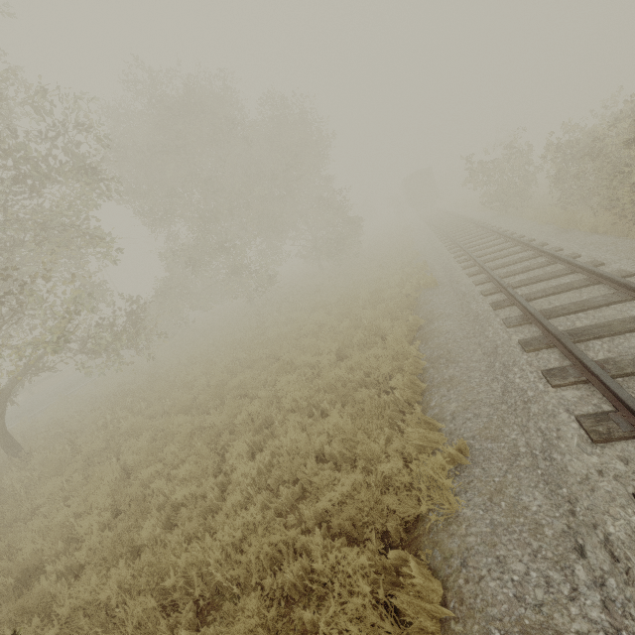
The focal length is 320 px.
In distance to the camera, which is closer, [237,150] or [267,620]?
[267,620]

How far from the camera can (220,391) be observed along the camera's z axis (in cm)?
916

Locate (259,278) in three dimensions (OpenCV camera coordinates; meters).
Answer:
(-3.37, -2.28, 18.45)

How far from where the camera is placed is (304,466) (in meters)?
5.20

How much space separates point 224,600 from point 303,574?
1234mm

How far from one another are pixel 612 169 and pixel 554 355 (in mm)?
9820

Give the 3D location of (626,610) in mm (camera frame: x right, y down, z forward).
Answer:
(2127, 2018, 2186)

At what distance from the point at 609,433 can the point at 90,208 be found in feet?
39.3

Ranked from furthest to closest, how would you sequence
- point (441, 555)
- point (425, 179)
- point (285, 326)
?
point (425, 179) → point (285, 326) → point (441, 555)

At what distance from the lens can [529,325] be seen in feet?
19.3

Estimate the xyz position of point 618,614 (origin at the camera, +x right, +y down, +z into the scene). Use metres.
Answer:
(2.09, 2.06, 2.20)

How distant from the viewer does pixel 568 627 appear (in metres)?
2.25

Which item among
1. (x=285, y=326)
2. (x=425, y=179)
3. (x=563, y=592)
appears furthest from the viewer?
(x=425, y=179)

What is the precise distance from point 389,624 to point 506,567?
1233 millimetres

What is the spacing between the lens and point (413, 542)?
368 cm

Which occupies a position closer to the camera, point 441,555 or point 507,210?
point 441,555

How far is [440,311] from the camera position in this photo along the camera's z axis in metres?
8.60

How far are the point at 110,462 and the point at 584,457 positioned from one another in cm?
982

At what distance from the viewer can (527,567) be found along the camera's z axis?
266 centimetres

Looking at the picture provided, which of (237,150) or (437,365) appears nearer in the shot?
(437,365)

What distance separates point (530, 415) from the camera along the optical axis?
4039 mm

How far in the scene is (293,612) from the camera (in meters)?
3.44

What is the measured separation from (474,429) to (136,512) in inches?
223
